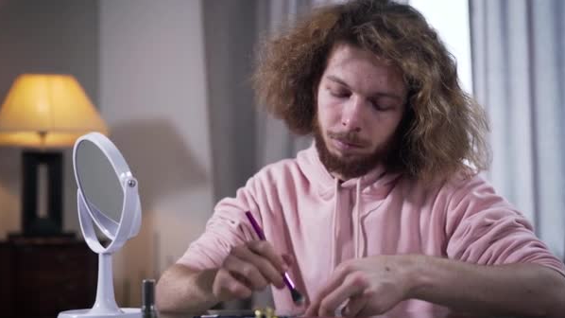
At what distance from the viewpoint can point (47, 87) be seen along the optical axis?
3470 mm

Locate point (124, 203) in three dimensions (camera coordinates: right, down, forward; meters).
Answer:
(-0.21, 0.06, 1.16)

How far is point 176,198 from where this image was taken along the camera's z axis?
3867mm

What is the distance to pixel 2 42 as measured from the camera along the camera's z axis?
3863mm

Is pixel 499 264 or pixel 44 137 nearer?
pixel 499 264

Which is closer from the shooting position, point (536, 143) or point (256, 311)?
point (256, 311)

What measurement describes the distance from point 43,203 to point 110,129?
20.7 inches

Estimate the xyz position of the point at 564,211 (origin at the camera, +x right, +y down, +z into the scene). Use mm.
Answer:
(791, 147, 2487)

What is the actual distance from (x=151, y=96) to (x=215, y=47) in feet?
1.74

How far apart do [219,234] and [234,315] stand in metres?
0.56

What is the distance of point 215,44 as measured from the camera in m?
3.55

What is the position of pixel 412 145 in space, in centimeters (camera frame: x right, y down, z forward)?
(25, -3, 172)

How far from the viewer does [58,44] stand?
4.01m

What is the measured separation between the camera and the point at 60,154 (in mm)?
3618

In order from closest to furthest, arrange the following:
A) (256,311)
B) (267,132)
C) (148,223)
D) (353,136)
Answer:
(256,311)
(353,136)
(267,132)
(148,223)

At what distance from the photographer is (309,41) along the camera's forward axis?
1.89m

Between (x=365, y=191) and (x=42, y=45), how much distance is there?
263 centimetres

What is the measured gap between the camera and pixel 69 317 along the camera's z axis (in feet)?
3.75

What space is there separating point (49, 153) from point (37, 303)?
23.7 inches

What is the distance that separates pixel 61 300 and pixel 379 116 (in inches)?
85.8

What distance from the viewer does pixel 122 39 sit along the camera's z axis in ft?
13.3

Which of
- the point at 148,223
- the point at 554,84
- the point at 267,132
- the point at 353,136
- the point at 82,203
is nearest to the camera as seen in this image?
the point at 82,203
